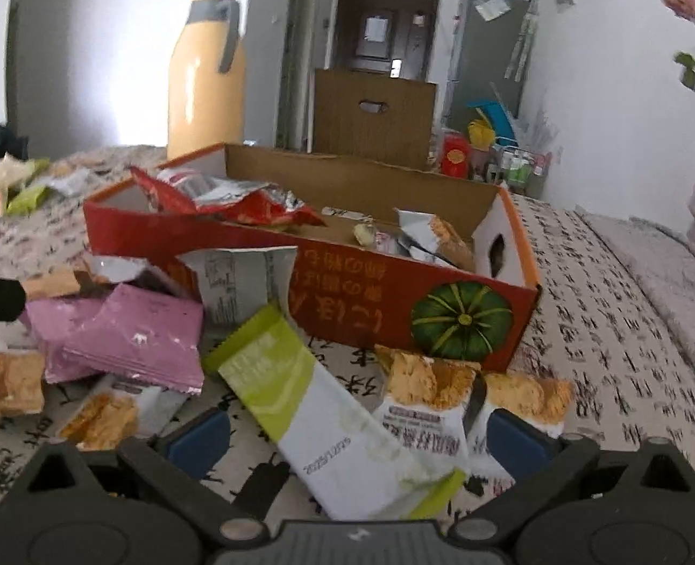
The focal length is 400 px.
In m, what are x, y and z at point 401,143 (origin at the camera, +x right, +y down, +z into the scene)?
(0.167, -0.440, 1.209)

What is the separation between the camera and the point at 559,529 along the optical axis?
1.87 inches

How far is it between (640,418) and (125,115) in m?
3.62

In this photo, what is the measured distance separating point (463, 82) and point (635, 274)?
2.76 metres

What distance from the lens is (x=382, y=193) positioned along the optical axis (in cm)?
43.0

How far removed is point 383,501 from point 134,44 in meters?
3.52

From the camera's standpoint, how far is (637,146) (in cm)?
95.0

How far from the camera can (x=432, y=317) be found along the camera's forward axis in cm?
22.7

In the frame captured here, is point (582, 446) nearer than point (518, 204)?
Yes

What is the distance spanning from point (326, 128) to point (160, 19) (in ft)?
7.81

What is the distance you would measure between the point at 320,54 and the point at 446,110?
198.3 cm

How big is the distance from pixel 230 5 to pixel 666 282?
0.74 metres

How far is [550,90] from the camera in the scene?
1.91 m

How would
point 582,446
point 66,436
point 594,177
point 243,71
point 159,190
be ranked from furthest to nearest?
1. point 594,177
2. point 243,71
3. point 159,190
4. point 66,436
5. point 582,446

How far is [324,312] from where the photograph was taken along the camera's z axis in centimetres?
24.6

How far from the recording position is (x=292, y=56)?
11.221 feet

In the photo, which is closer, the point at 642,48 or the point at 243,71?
the point at 243,71

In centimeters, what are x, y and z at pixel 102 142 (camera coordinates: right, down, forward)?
(-217.0, -128.9, 292.5)

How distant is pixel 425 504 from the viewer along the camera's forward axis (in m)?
0.13

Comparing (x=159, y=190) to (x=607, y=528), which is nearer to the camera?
(x=607, y=528)

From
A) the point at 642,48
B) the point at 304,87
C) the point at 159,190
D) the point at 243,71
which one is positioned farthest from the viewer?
the point at 304,87

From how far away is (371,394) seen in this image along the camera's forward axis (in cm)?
22.1

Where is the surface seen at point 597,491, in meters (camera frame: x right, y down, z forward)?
(0.056, 0.045, 0.067)
